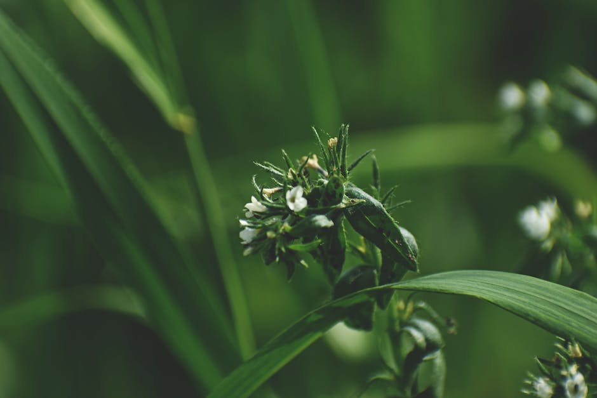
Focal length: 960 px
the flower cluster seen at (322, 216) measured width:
3.6 centimeters.
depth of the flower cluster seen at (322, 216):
19.0 centimeters.
